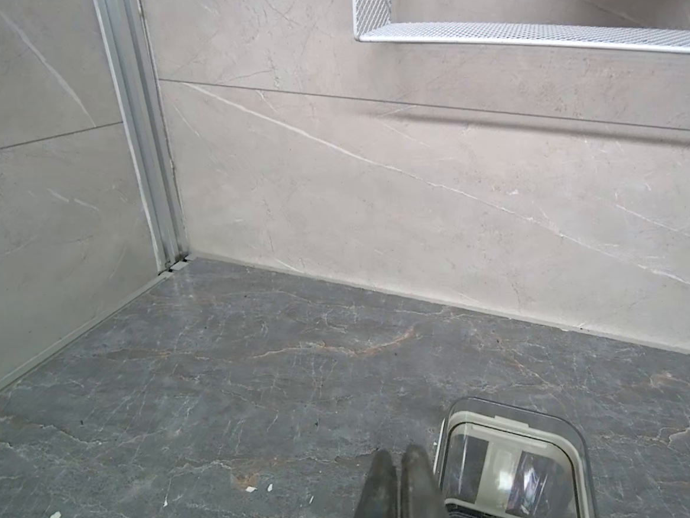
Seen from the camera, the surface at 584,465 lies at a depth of twenty centimetres.
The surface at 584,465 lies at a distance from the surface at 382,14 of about thirty-eight centimetres.
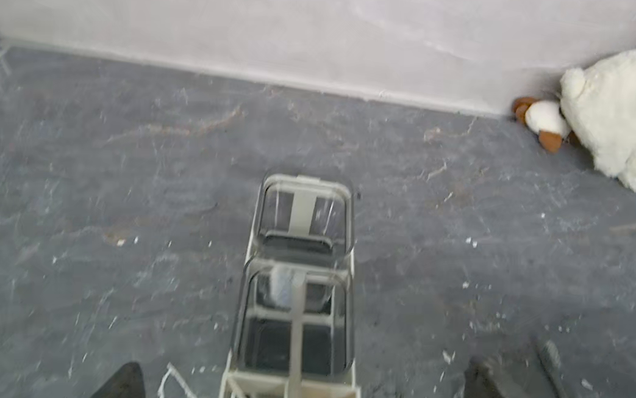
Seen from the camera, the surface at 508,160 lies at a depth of fifty-five centimetres.
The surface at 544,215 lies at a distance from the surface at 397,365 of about twenty-six centimetres.
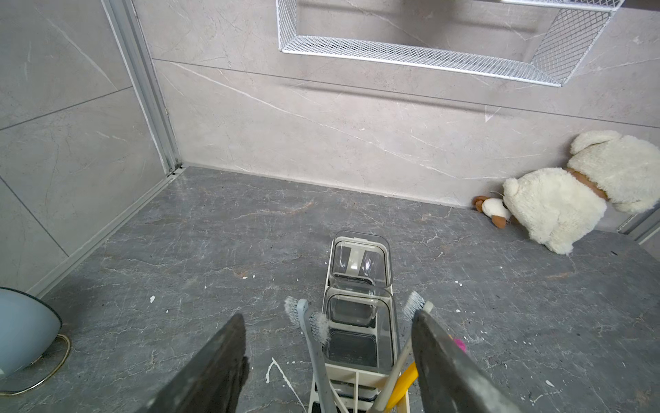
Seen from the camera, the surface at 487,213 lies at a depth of fifty-four centimetres.
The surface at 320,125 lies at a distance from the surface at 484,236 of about forty-three centimetres.
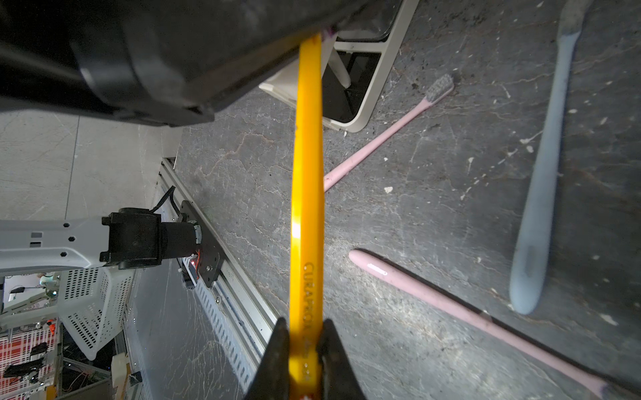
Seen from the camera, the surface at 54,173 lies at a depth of fifty-one centimetres.
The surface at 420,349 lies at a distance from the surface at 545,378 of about seven centimetres.
